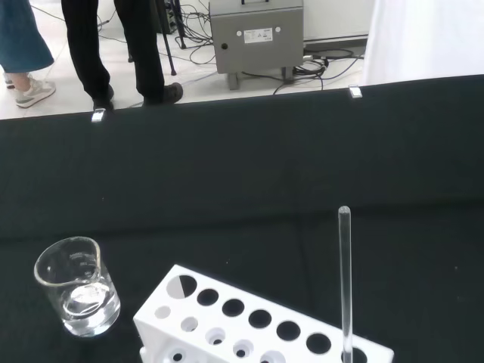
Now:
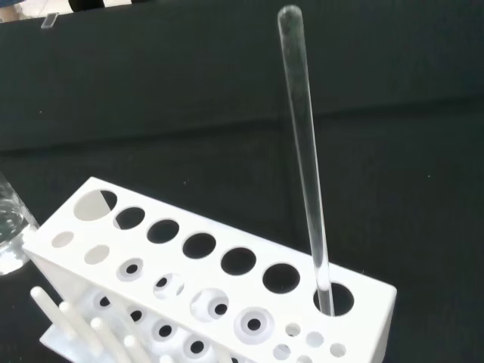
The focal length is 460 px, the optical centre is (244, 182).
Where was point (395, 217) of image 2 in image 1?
[388, 294]
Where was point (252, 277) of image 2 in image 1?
[299, 343]
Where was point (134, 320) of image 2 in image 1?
out of view
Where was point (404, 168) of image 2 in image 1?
[393, 255]
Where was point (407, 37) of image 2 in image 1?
[392, 145]
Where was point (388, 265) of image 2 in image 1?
[384, 331]
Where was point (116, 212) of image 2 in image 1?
[198, 293]
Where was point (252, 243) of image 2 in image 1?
[296, 318]
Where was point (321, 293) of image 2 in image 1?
[345, 354]
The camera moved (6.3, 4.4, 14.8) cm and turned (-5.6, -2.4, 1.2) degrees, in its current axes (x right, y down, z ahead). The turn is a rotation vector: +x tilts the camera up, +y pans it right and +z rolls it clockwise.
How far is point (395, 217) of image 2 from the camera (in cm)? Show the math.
Match in image 1: (388, 294)
Lens distortion: small
With the camera's turn undone = (388, 294) rotated by (5.6, 2.4, -1.2) degrees = (408, 245)
Shift in y = 245 − 217 = 28 px
Pixels from centre = 245 − 182 = 63 px
Depth = (focal length × move down − pixels from centre × move ahead) ÷ shift = (460 × 4.4 − 63 × 14.8) ÷ 28 = (2024 − 932.4) ÷ 28 = 1091.6 ÷ 28 = 39.0 cm
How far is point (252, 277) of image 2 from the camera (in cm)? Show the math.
Match in image 1: (299, 343)
Lens distortion: small
With the camera's turn undone = (299, 343) rotated by (5.6, 2.4, -1.2) degrees = (320, 293)
Shift in x = 320 − 252 = 68 px
Pixels from centre = 320 − 244 = 76 px
Depth = (focal length × move right − pixels from centre × move ahead) ÷ shift = (460 × 6.3 − 76 × 14.8) ÷ 68 = (2898 − 1124.8) ÷ 68 = 1773.2 ÷ 68 = 26.1 cm
